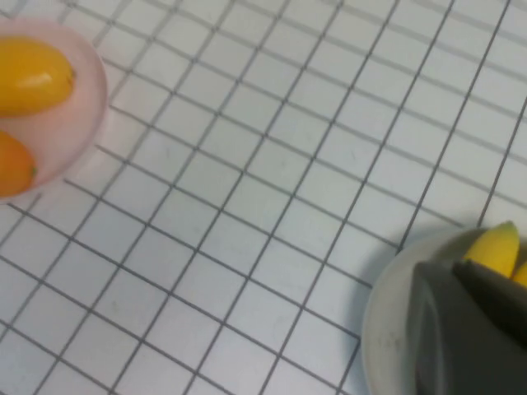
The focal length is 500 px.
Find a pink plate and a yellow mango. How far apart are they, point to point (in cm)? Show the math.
Pink plate: at (59, 135), depth ≈ 45.6 cm
Yellow mango: at (37, 76), depth ≈ 41.8 cm
Difference in the image plane ≈ 4.4 cm
Depth difference = 45.6 − 41.8 = 3.8 cm
Total distance = √(difference in the image plane² + depth difference²) = √(4.4² + 3.8²) = 5.8 cm
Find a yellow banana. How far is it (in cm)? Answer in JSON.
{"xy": [495, 250], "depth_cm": 36.2}
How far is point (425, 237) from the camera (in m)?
0.404
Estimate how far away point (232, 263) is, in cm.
40.6
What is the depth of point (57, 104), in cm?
45.4
